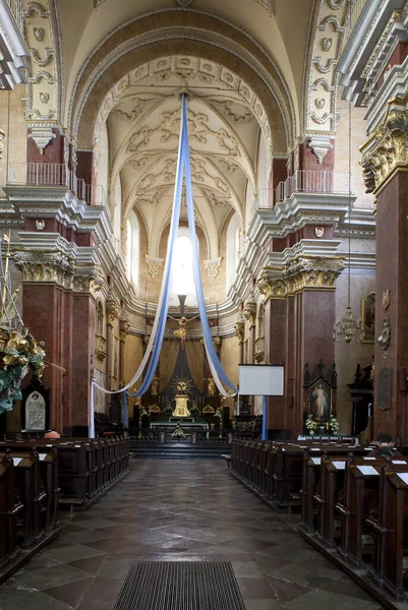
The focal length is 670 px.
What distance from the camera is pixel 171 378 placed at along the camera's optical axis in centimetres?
3083

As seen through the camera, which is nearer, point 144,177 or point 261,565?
point 261,565

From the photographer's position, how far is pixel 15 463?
641 cm

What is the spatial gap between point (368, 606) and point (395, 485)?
0.86 meters

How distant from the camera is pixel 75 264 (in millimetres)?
18656

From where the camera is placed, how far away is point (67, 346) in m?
18.3

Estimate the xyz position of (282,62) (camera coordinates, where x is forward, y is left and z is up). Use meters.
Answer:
(17.81, -2.08, 6.44)

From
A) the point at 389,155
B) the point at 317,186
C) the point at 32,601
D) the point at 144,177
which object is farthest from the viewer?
the point at 144,177

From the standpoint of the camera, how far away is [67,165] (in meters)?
18.0

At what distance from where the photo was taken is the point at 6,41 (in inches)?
355

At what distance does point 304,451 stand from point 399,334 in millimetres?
2077

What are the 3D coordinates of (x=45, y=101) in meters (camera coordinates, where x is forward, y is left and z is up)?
(17.53, 4.15, 5.33)

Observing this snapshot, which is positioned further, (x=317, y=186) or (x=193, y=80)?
(x=193, y=80)

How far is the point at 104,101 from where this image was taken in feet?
62.5

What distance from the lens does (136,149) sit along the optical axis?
81.4ft

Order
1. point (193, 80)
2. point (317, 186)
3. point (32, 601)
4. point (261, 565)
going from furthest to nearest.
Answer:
point (193, 80)
point (317, 186)
point (261, 565)
point (32, 601)

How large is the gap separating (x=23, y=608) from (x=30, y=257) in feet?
44.0

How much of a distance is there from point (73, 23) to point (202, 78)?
16.1 feet

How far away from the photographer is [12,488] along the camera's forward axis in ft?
18.9

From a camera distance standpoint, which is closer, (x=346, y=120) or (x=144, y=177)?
(x=346, y=120)

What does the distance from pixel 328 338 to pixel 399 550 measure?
12255 millimetres

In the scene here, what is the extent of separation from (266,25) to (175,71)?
11.8 feet

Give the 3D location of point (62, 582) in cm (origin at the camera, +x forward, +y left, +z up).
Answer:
(536, 113, -222)
